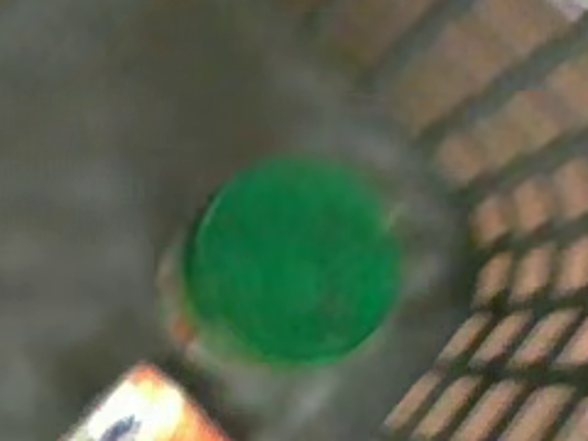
depth from camera for the surface at (x=486, y=344)
In centimetres, please. Tell me briefly.
Answer: Depth: 31.7cm.
Estimate, in the real 3D scene, the distance from the surface at (x=417, y=380) to the surface at (x=486, y=344). In centimetres, please. Tell me briefly.
Answer: Just about 3.5cm.
I'd like to know which is nearer the camera: the surface at (x=246, y=175) or the surface at (x=226, y=363). Tell me briefly.
Answer: Should be the surface at (x=246, y=175).
Estimate the camera's range to the surface at (x=417, y=380). In centimetres, please. Tell me briefly.
Answer: Looks like 33.7cm.
Camera distance of the surface at (x=280, y=312) in centimetres? Answer in a sentence.
Answer: It's roughly 24.9cm from the lens.
How far away from the viewer does the surface at (x=545, y=307) sit in centimetres? Tell me briefly.
Answer: Roughly 30.4cm.
Let me know the depth of the surface at (x=6, y=385). In centimetres, please. Tell me briefly.
Answer: Roughly 29.7cm from the viewpoint.
